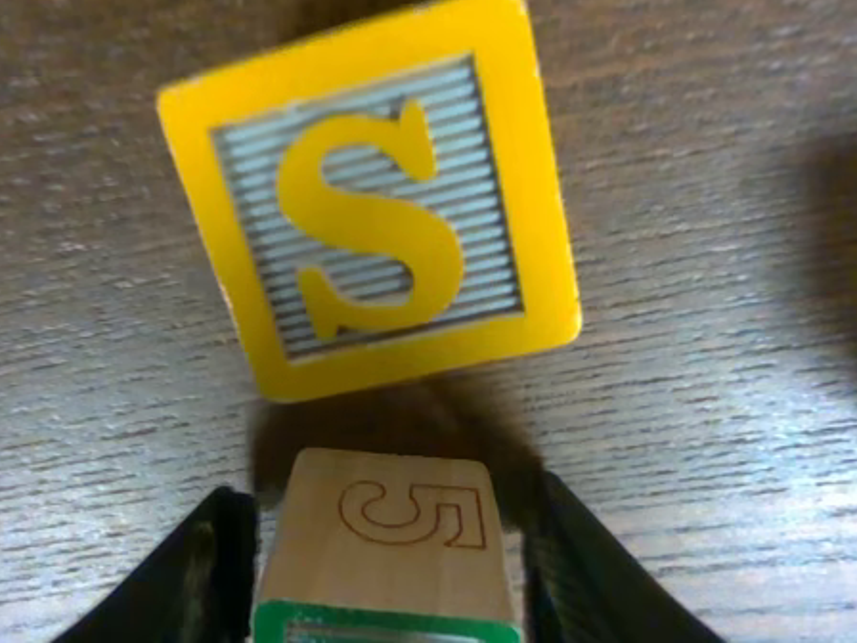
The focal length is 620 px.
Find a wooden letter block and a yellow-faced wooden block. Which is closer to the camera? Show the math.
Wooden letter block: at (387, 559), depth ≈ 7.6 cm
Yellow-faced wooden block: at (360, 142), depth ≈ 5.3 cm
Comparison: 5.3 < 7.6
Answer: yellow-faced wooden block
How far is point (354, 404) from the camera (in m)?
0.095
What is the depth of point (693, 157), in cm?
8.0
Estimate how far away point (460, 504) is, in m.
0.085
